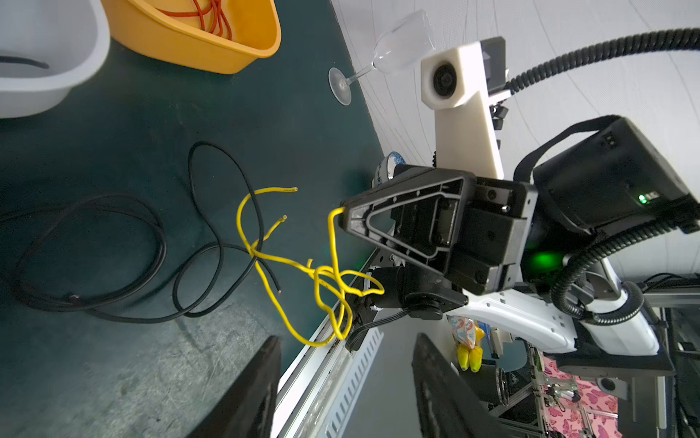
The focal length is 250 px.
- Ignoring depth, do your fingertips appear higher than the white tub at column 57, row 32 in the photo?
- No.
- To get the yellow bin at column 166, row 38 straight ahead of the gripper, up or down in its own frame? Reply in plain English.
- You'd move up.
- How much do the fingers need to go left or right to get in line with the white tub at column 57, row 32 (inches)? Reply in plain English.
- Just about 7.4 in to the left.
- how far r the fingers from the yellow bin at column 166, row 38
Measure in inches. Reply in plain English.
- roughly 9.8 in
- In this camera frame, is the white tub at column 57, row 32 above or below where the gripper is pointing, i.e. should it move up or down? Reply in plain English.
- Direction: up.
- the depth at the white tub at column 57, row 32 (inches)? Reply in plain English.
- Somewhere near 6.3 in.
